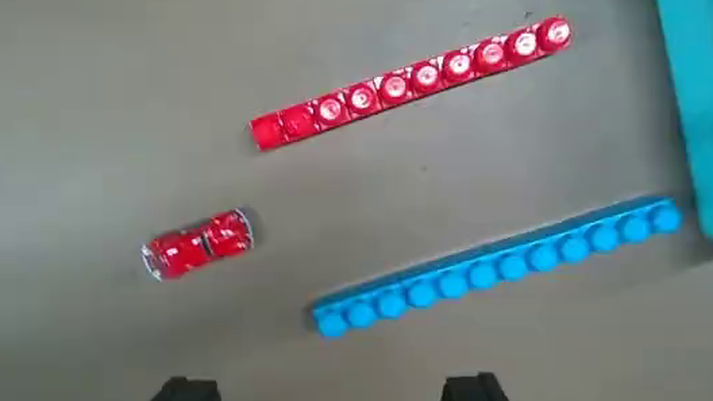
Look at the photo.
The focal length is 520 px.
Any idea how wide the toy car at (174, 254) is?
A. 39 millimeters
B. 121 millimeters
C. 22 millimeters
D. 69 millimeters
A
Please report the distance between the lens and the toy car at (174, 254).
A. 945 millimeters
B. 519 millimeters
B
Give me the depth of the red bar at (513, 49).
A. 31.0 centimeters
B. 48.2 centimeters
B
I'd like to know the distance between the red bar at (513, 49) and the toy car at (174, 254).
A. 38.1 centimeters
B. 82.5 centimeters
A
